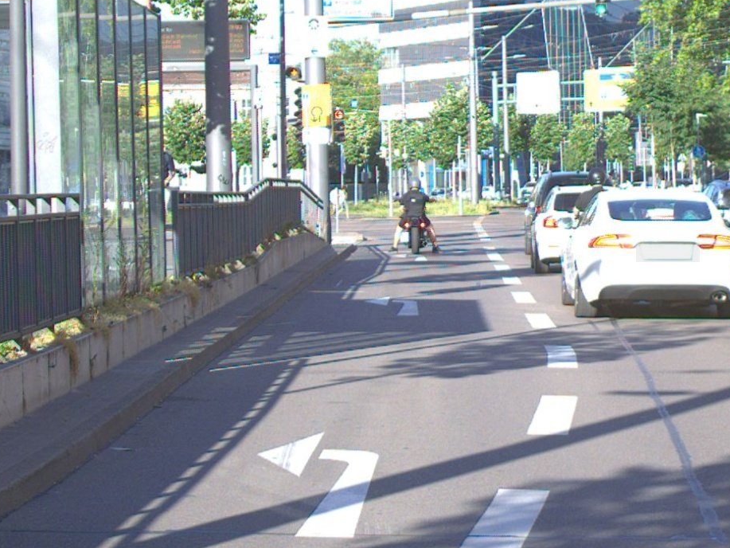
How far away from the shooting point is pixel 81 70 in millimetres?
19405

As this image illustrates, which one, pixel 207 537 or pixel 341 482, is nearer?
pixel 207 537

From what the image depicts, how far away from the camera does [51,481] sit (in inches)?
511

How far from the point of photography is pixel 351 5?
216 ft

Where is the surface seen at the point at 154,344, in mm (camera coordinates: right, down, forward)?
(-1644, 544, 21299)

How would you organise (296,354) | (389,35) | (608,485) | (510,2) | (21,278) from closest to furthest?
(608,485) → (21,278) → (296,354) → (389,35) → (510,2)

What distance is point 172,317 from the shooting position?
22561 mm

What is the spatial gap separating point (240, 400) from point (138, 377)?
731mm

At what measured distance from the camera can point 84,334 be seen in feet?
59.9

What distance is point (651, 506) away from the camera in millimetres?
13016

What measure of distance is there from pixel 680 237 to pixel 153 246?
7895 mm

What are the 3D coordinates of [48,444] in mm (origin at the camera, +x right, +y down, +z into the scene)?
(-1672, 893, 14475)

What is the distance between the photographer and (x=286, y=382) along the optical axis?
20487 millimetres

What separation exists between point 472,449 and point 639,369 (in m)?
6.63

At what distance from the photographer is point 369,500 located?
1314 cm

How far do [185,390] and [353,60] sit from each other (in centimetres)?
4228

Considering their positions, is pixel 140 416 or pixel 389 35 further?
pixel 389 35

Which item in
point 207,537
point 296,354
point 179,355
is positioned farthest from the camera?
point 296,354

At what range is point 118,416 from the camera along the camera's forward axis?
16116 millimetres

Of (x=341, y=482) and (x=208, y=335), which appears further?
(x=208, y=335)

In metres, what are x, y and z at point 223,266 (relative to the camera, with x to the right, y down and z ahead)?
(-1.50, -0.08, 28.92)

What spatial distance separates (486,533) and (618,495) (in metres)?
1.66

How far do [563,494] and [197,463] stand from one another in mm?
2323
